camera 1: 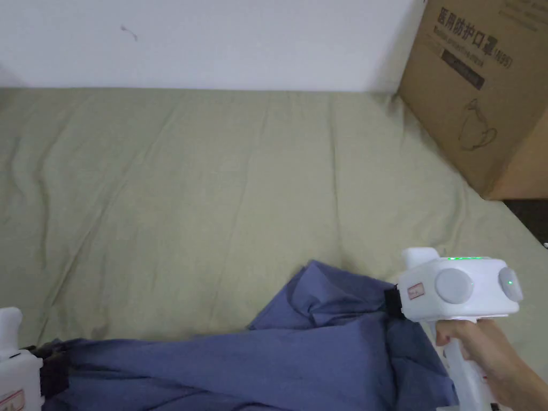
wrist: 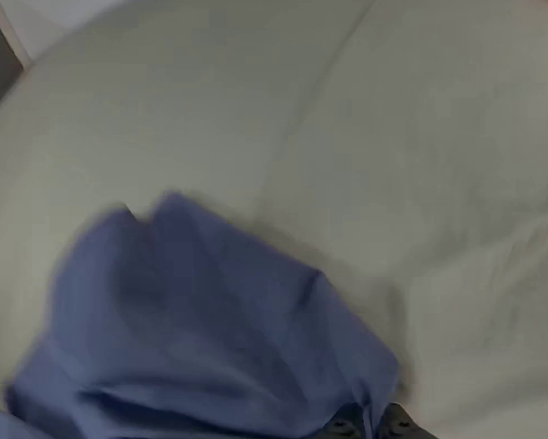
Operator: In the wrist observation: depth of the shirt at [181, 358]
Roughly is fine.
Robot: Approx. 13 centimeters
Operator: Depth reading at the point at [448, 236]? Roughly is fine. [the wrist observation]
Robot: Approx. 13 centimeters
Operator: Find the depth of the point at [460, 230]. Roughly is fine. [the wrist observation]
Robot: Approx. 13 centimeters
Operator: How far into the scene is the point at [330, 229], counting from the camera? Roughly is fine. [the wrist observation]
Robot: Approx. 15 centimeters
